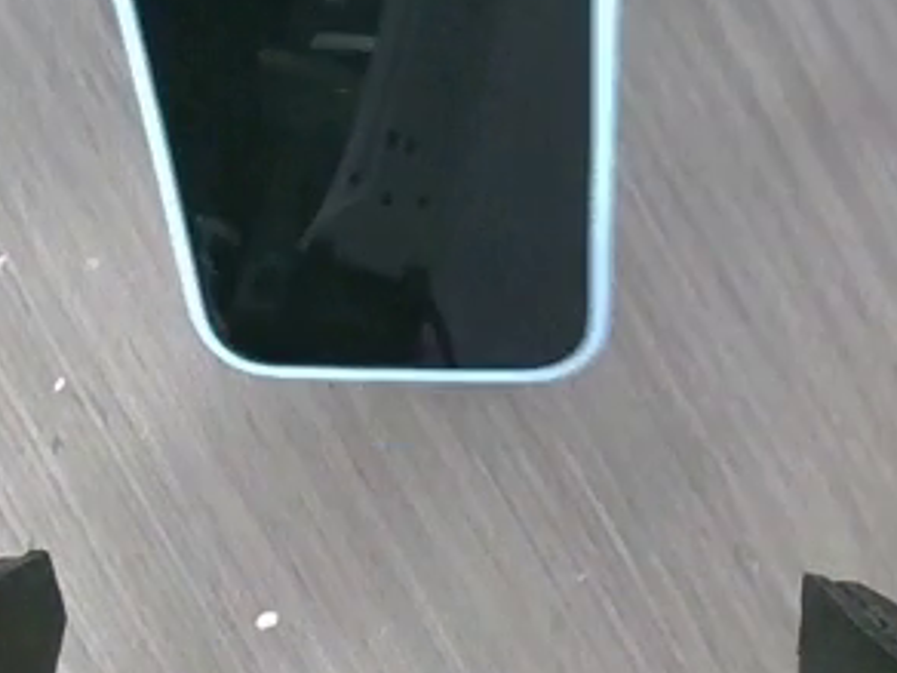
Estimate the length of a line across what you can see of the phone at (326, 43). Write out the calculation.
Actual size ≈ 7.3 cm
Endpoints: (127, 43), (615, 43)
Size in the image = 615 − 127 = 488 px
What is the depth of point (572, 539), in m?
0.359
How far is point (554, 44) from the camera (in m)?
0.193
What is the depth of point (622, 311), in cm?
36.2
